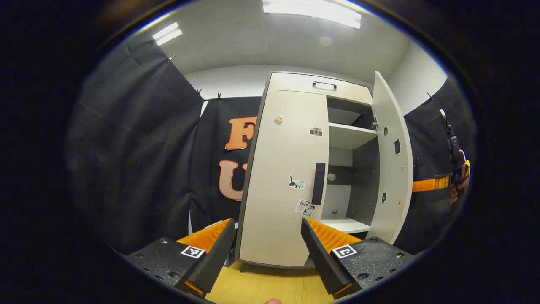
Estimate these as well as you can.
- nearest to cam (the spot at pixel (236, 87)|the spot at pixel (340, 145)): spot at pixel (340, 145)
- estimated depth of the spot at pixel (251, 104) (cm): 108
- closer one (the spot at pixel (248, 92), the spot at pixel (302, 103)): spot at pixel (302, 103)
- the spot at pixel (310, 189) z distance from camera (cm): 41
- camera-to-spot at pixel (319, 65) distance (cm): 171
